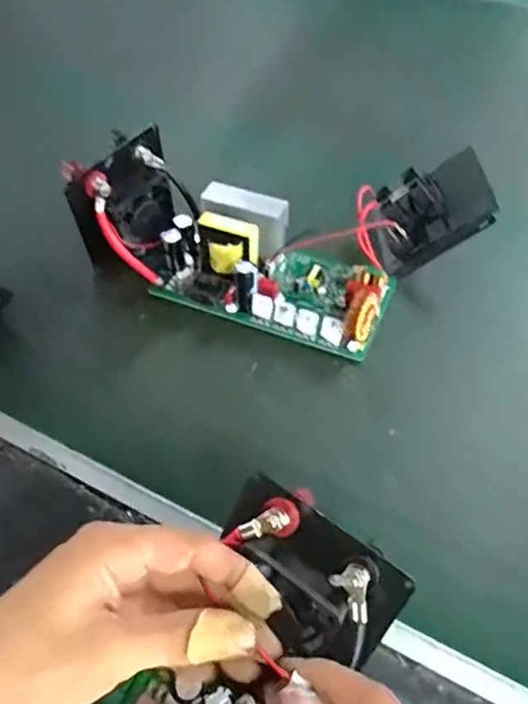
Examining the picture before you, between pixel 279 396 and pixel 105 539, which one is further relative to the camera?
pixel 279 396

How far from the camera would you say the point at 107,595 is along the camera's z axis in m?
0.232

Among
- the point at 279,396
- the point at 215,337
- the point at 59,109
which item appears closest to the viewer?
the point at 279,396

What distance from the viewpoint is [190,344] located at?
1.569 feet

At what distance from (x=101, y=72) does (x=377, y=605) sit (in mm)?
1558

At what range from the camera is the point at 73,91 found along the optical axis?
1.490 m

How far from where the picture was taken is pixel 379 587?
278 millimetres

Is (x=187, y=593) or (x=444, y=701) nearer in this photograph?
(x=187, y=593)

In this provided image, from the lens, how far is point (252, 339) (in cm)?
46.8

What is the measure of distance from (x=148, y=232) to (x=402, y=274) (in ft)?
0.725

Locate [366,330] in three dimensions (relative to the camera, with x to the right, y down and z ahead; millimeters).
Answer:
(78, -15, 451)

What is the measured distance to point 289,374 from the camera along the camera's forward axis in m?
0.445

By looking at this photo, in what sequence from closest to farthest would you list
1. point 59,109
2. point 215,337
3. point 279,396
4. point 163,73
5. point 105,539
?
point 105,539 < point 279,396 < point 215,337 < point 163,73 < point 59,109

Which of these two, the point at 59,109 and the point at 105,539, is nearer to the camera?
the point at 105,539

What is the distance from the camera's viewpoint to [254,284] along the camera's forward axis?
46.7 cm

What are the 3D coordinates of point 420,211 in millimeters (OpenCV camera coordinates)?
(131, -116, 507)

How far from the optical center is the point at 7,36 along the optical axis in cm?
138.6

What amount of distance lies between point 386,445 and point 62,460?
23.0 cm

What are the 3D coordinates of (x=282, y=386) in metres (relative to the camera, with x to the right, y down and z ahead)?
(0.014, 0.027, 0.439)

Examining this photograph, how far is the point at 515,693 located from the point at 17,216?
72.65 inches

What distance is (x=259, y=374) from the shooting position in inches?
17.75

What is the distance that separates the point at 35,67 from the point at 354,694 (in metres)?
1.561

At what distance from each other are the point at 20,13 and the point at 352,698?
1547 millimetres
